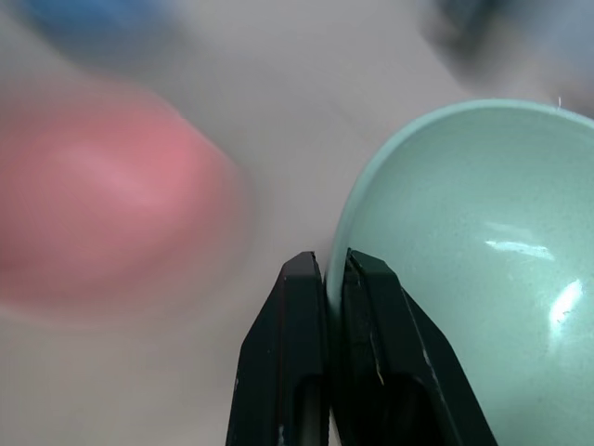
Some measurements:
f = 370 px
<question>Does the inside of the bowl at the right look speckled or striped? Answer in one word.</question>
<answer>Speckled</answer>
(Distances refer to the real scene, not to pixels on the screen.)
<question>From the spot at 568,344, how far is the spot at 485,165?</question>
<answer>7.1 centimetres.</answer>
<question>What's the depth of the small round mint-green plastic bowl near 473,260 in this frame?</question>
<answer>12.8 centimetres.</answer>
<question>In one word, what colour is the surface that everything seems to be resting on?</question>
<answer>Grey</answer>
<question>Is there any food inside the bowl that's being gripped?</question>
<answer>No, it's empty.</answer>
